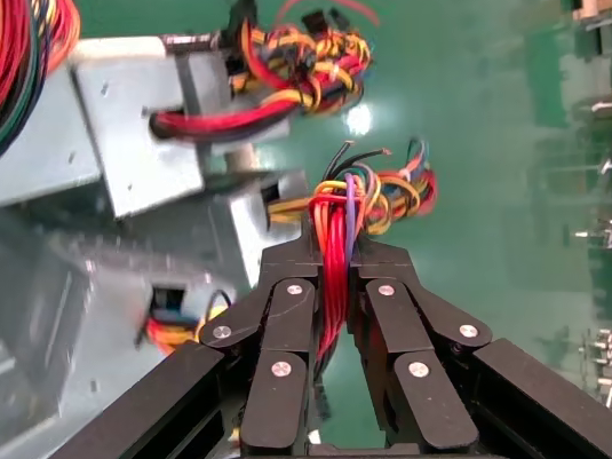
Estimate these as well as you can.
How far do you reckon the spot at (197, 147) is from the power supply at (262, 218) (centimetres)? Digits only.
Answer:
6.3
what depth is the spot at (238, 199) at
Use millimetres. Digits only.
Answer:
301
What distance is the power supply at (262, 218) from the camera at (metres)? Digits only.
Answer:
0.314
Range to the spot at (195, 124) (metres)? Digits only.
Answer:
0.259
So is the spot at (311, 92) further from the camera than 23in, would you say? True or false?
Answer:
False.
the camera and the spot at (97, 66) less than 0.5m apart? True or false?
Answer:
True.
